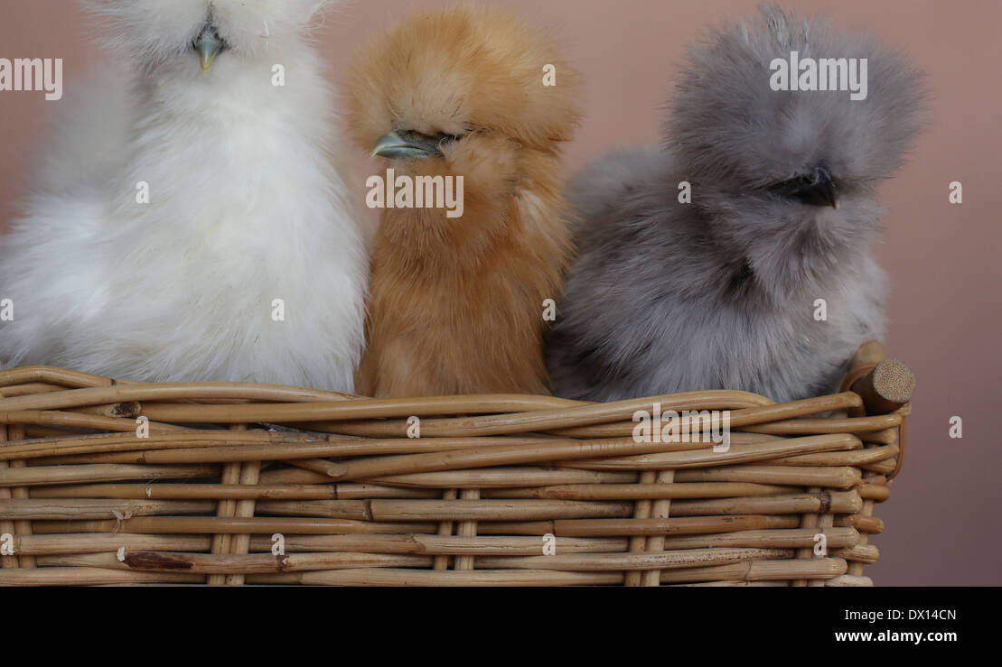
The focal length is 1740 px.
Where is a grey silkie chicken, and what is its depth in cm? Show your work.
Position in the image: (740, 221)
Edge pixels: (613, 397), (871, 41)
Size in pixels = sqrt((871 - 613)**2 + (397 - 41)**2) = 440 px
True size ~ 19.1 cm
Depth = focal length * true size / size in pixels = 1740 * 19.1 / 440 = 75.5 cm
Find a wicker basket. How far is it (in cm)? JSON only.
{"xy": [398, 486], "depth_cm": 70.2}
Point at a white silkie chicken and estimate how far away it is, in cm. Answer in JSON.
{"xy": [192, 152], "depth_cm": 76.1}
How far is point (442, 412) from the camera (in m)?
0.697
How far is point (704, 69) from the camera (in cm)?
76.7
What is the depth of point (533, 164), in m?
0.783
